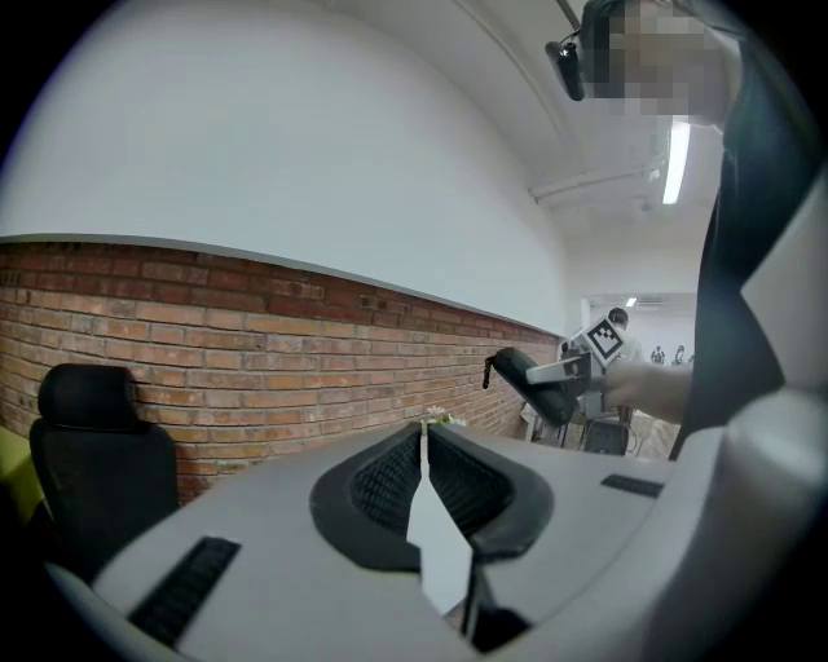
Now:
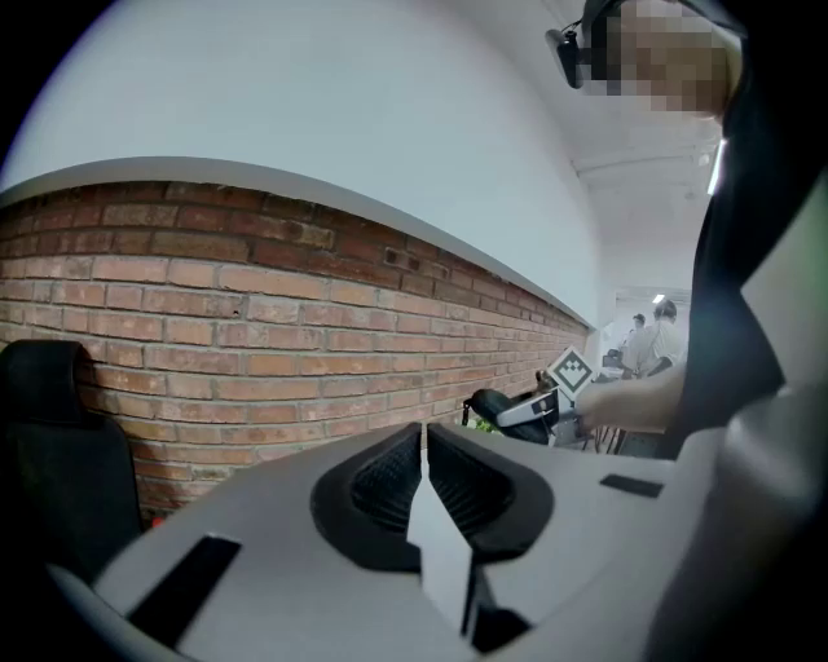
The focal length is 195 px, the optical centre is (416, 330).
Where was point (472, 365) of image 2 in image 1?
[435, 377]
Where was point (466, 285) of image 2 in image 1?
[425, 315]
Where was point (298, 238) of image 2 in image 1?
[299, 294]
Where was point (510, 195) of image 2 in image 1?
[456, 244]
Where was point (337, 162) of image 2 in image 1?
[324, 250]
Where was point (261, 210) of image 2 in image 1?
[272, 274]
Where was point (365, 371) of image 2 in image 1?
[349, 385]
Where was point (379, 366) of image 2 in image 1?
[359, 380]
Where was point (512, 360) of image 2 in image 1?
[473, 371]
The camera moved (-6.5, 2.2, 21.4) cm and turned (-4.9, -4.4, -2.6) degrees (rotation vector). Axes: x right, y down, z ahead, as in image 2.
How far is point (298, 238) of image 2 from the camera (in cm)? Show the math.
Match in image 1: (299, 294)
Lens distortion: too large to triangulate
Depth ≈ 36.7 cm
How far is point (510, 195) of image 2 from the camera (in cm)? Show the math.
Match in image 1: (456, 244)
Lens distortion: too large to triangulate
Depth ≈ 56.6 cm
